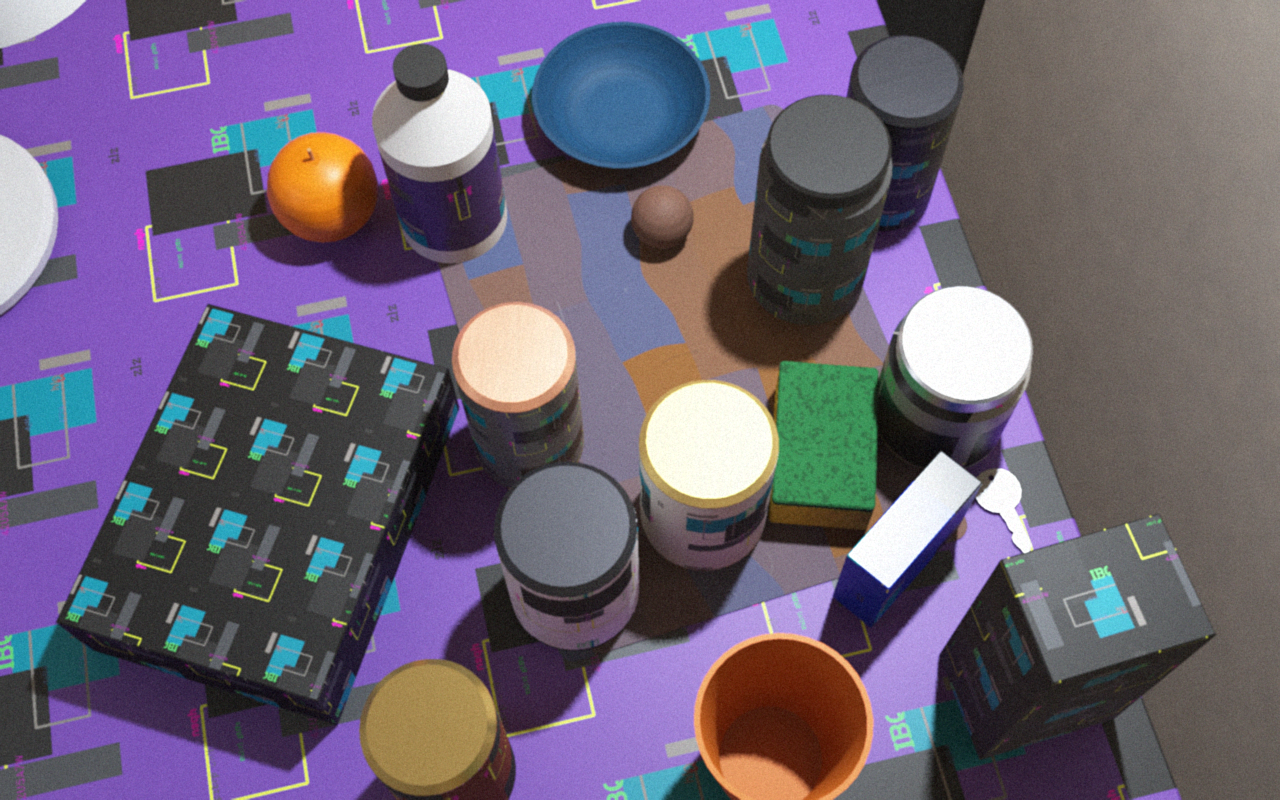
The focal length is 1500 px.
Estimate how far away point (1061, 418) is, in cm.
170.0
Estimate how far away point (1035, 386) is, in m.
1.760
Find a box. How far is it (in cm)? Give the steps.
Position in the image: (905, 539)
Endpoints: (846, 606), (964, 470)
Size in pixels = sqrt((964 - 846)^2 + (606 - 470)^2) = 180 px
Physical size: about 10.3 cm
Distance = focal length * physical size / size in pixels = 1500 * 10.3 / 180 = 85.8 cm
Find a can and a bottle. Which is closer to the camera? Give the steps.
Can: pixel (706, 473), depth: about 78.3 cm
Bottle: pixel (440, 158), depth: about 86.2 cm
Comparison: 78.3 < 86.2
Answer: can
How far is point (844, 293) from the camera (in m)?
0.911
